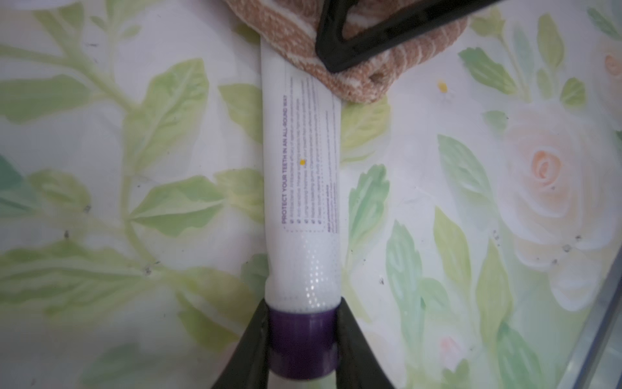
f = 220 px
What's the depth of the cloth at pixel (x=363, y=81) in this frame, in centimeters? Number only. 11.0
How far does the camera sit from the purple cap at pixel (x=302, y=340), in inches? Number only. 3.0
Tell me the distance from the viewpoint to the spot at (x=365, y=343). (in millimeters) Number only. 70
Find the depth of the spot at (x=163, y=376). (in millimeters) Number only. 85
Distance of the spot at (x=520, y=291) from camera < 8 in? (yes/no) Yes.
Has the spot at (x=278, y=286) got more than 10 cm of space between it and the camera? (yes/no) No.
